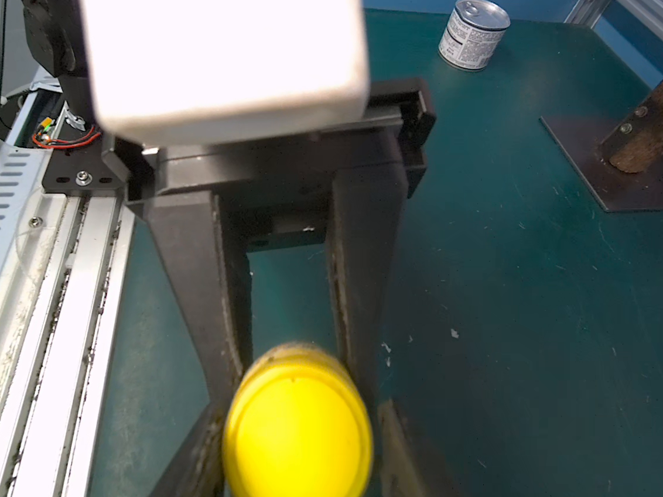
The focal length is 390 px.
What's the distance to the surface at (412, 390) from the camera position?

12.3 inches.

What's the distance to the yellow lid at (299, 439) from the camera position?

3.5 inches.

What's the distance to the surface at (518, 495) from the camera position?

11.5 inches.

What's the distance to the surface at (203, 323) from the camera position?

4.6 inches.

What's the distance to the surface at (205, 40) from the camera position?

1.7 inches.

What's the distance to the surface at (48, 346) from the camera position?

10.8 inches.

